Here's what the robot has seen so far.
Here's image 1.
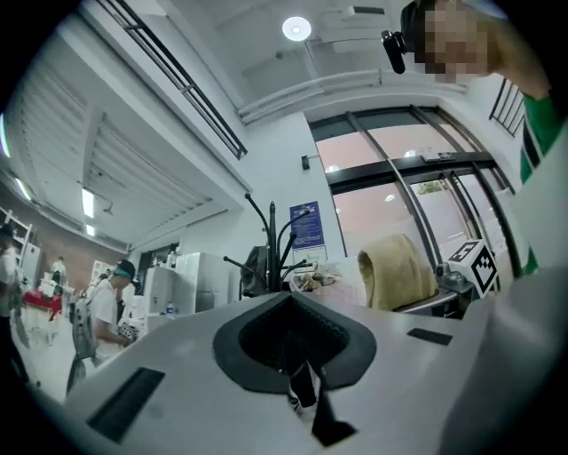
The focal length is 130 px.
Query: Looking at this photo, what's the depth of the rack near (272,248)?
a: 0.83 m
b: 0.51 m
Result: b: 0.51 m
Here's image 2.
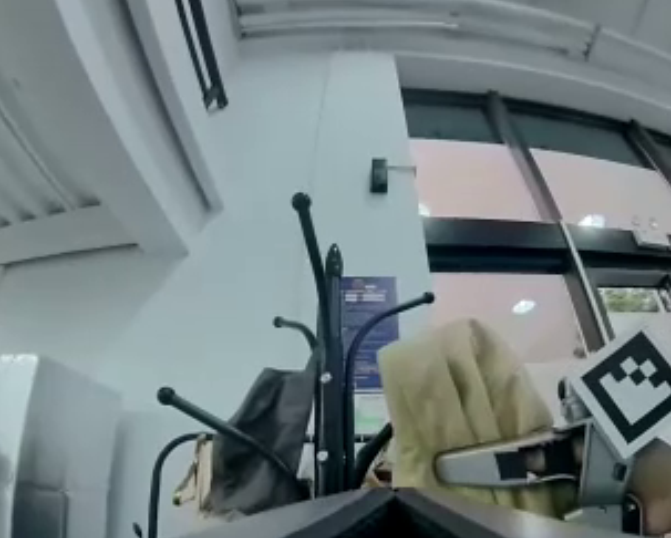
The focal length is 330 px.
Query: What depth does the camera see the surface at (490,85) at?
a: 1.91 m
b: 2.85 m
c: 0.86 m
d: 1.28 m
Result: b: 2.85 m
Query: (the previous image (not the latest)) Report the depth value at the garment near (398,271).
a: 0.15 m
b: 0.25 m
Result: a: 0.15 m
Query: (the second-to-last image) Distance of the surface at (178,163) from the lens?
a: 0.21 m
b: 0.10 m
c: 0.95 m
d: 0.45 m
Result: c: 0.95 m
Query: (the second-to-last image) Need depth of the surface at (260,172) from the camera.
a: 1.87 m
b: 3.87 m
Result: a: 1.87 m
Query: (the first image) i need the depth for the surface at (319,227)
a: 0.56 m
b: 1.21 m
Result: b: 1.21 m
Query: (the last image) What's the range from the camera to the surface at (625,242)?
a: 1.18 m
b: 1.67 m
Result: b: 1.67 m
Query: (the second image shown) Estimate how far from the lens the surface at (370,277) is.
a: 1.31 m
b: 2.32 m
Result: a: 1.31 m
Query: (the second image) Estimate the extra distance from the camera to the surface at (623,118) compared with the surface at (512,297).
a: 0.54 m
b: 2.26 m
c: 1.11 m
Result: c: 1.11 m
